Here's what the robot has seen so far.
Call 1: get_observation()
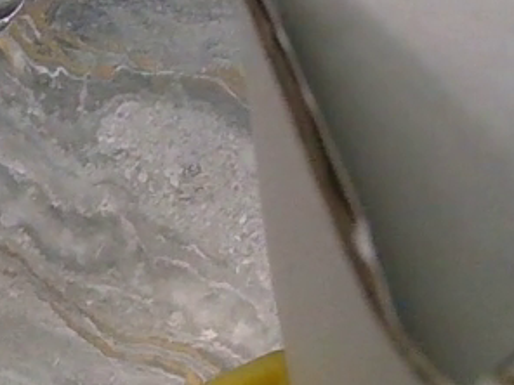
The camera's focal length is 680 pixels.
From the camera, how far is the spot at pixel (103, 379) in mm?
Roughly 268 millimetres
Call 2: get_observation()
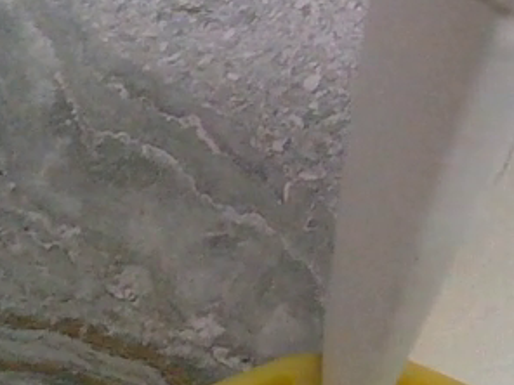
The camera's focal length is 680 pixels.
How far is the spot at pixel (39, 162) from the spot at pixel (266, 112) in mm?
Roughly 40 millimetres
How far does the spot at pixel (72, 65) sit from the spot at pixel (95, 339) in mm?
Roughly 45 millimetres
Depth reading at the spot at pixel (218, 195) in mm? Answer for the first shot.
Roughly 289 millimetres
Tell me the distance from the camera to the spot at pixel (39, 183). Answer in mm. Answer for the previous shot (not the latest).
Roughly 262 millimetres
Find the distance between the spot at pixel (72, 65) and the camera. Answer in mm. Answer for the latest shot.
Roughly 113 millimetres
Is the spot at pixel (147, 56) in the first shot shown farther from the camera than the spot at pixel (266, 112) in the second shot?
Yes
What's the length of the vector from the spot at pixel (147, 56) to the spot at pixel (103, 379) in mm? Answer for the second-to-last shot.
Roughly 127 millimetres
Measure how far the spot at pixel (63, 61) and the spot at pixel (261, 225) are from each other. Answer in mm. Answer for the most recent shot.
Roughly 44 millimetres
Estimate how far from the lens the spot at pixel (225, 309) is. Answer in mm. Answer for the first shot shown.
Roughly 288 millimetres
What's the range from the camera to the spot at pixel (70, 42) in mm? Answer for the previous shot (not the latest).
Roughly 269 millimetres
